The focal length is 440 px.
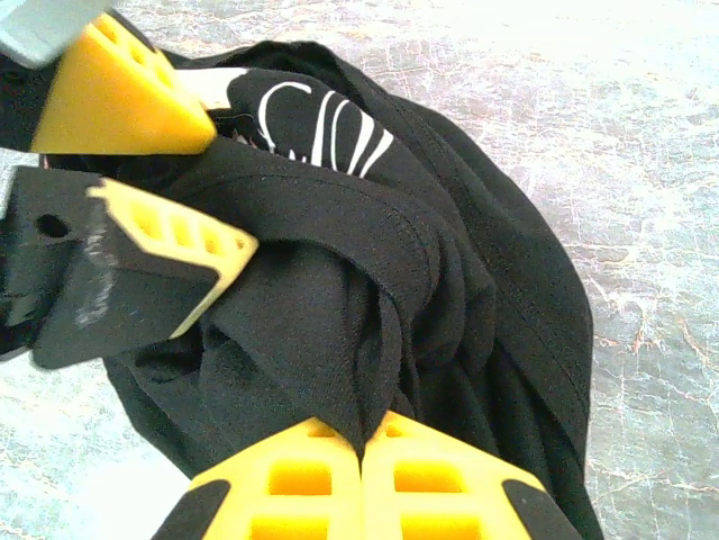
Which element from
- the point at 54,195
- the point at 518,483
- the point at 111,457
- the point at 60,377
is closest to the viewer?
the point at 518,483

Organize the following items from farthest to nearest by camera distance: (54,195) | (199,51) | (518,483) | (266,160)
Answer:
(199,51) > (266,160) > (54,195) > (518,483)

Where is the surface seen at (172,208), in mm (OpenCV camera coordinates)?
(-53, -16, 121)

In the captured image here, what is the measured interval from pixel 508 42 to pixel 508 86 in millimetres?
40

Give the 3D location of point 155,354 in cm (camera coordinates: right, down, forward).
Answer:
(-7.8, 3.3, 16.3)

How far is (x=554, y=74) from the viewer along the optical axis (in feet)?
0.99

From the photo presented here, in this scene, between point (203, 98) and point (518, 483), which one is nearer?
point (518, 483)

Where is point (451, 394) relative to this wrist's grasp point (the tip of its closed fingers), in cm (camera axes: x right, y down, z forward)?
(3.0, 0.9, 5.8)

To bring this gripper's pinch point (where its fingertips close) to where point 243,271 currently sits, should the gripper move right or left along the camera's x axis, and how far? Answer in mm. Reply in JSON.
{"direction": "left", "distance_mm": 38}

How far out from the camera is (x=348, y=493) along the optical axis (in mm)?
61

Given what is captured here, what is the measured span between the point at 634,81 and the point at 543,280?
0.20m

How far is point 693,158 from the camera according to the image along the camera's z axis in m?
0.27

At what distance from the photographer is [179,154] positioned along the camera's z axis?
17.5 centimetres

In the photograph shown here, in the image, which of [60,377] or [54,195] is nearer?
[54,195]

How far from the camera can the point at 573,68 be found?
301mm

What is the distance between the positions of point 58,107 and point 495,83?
26.3cm

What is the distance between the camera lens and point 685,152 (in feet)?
0.88

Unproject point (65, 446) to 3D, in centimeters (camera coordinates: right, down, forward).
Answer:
(-17.4, 10.5, 25.4)

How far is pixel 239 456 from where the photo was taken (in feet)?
0.23

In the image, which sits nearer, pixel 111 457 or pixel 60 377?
pixel 111 457

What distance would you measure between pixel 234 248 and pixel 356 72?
0.12 metres

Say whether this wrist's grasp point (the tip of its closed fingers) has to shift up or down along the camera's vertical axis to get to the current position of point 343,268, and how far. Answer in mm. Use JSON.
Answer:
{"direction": "up", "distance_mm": 35}

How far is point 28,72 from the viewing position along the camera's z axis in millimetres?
126

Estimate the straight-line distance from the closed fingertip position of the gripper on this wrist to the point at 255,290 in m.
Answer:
0.05

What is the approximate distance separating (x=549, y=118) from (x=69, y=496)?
1.212ft

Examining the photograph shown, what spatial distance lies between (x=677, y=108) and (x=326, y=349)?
0.30 m

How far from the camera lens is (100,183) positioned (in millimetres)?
104
